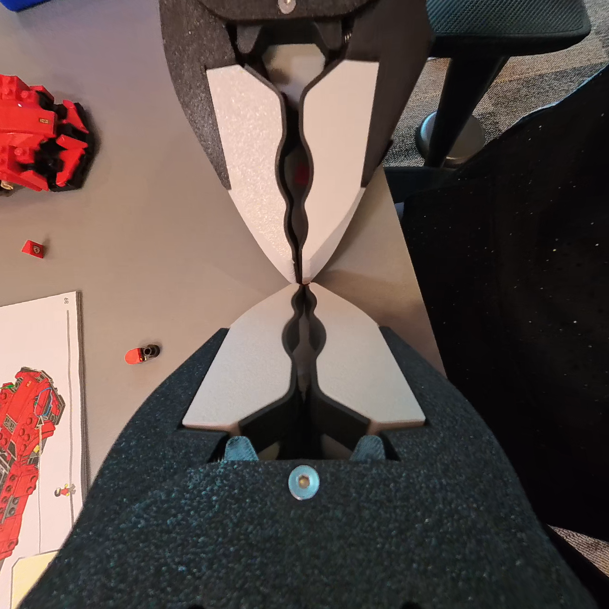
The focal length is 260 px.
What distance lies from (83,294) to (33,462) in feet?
0.303

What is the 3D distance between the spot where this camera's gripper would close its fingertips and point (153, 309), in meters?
0.090

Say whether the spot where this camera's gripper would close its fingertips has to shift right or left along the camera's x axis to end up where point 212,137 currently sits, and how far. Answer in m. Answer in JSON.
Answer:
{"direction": "left", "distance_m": 0.037}

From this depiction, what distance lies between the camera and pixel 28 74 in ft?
0.610

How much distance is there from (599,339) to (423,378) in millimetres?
143

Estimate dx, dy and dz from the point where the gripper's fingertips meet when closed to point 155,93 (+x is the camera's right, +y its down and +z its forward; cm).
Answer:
(-10.5, -14.1, 3.6)

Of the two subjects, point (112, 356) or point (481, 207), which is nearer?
point (112, 356)

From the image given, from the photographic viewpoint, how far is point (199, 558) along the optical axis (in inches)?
1.61

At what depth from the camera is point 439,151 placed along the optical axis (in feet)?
1.348

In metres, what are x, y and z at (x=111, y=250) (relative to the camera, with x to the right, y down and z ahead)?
(-0.121, -0.034, 0.159)

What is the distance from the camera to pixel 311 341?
0.111 m

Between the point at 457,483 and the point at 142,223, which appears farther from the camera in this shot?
the point at 142,223

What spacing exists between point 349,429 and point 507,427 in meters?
0.160

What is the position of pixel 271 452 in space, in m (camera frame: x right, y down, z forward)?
(-0.017, 0.078, 0.135)

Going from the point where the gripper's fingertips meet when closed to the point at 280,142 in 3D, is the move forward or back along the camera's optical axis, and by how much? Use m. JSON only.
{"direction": "back", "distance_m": 0.041}

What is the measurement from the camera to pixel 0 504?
0.433 feet

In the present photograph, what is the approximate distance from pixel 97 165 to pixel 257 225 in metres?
0.139

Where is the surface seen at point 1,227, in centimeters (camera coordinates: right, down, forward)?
(-19.4, -4.9, 16.3)

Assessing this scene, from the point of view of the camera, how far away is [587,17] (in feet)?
0.780

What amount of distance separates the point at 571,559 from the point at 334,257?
1.182ft

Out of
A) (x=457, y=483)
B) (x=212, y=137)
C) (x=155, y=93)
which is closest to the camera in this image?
(x=457, y=483)

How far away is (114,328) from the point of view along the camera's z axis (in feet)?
0.492

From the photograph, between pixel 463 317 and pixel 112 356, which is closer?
pixel 112 356

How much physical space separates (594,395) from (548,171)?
14.1 centimetres

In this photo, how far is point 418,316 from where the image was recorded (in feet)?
0.482

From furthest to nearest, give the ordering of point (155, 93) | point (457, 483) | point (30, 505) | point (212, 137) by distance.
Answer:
point (155, 93), point (30, 505), point (212, 137), point (457, 483)

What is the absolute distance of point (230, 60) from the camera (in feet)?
0.302
